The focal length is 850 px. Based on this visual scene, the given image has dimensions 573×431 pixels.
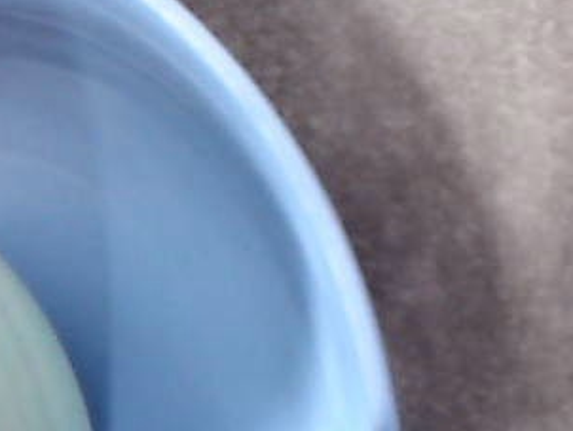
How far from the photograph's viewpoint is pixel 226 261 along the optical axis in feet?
0.48

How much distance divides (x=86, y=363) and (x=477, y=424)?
0.236 feet

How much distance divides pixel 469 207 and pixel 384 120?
0.02m

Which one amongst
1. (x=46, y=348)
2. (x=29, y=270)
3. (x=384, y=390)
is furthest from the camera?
(x=29, y=270)

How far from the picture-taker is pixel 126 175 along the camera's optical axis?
15.6 cm

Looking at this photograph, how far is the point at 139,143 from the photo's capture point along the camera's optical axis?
6.07 inches

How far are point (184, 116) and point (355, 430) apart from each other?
0.06 m

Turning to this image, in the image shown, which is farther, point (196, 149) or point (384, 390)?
point (196, 149)

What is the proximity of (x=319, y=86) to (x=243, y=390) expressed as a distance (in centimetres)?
5.4

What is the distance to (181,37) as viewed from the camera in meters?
0.13

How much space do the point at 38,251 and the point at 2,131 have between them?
2.3 centimetres

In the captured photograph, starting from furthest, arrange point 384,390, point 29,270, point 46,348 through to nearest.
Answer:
point 29,270
point 46,348
point 384,390

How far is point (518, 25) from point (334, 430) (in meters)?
0.07

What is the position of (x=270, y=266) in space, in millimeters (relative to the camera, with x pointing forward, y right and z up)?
(141, -3, -8)

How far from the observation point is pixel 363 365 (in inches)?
4.42

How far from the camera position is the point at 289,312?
0.14 m

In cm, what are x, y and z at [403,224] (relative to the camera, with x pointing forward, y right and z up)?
(14.2, 1.9, -0.2)

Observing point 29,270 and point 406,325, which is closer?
point 406,325

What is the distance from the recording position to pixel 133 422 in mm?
154

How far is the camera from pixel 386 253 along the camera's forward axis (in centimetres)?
14.3

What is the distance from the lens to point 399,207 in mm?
143

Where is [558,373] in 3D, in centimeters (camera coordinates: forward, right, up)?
(12.9, 4.2, -2.5)

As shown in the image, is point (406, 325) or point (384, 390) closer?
point (384, 390)
